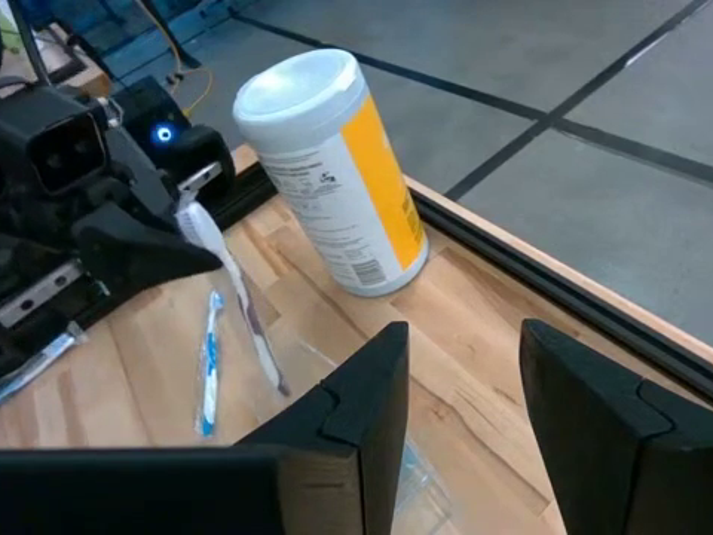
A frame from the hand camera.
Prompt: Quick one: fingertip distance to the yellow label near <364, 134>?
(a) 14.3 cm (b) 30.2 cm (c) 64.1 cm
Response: b

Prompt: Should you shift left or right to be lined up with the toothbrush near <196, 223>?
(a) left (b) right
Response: a

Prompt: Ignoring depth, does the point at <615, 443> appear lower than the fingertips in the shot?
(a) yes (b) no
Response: a

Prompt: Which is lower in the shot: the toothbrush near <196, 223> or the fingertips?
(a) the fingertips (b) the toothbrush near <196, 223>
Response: a

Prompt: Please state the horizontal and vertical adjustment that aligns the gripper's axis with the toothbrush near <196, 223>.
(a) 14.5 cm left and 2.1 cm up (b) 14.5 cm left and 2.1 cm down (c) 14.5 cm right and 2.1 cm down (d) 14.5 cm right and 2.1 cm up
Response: b

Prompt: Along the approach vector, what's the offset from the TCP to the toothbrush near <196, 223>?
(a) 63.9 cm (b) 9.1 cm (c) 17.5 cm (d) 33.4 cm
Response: c

